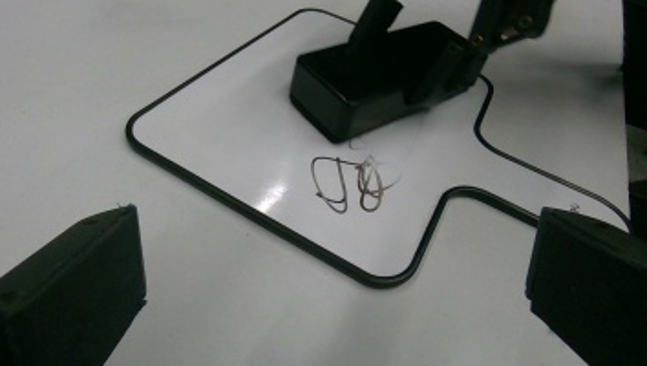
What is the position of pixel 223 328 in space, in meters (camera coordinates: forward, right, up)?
(0.145, -0.037, -0.054)

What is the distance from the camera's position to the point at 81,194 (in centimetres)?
17.2

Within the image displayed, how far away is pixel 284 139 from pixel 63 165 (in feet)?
0.36

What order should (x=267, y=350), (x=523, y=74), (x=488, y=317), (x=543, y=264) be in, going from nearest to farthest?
(x=543, y=264) → (x=267, y=350) → (x=488, y=317) → (x=523, y=74)

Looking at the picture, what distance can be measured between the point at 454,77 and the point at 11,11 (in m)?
0.29

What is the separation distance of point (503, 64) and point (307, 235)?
9.37 inches

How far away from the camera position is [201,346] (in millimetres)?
139

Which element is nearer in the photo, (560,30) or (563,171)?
(563,171)

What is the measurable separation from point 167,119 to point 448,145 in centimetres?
16.0

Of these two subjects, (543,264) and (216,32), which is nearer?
(543,264)

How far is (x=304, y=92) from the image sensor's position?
0.723 feet

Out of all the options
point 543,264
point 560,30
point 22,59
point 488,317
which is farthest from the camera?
point 560,30

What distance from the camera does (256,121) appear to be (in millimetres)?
222

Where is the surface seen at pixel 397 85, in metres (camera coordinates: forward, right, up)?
(0.220, 0.040, 0.053)

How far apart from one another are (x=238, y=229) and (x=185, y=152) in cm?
5.3

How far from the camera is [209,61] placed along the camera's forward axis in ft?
0.85

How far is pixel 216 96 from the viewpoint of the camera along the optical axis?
0.23 metres

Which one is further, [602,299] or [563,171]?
[563,171]

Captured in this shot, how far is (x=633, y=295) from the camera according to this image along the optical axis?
6.5 centimetres

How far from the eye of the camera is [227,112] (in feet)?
0.73

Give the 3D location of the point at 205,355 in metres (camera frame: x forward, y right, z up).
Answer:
(0.137, -0.042, -0.062)

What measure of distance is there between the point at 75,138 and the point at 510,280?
0.22 meters

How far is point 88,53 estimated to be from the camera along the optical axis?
24.3 cm
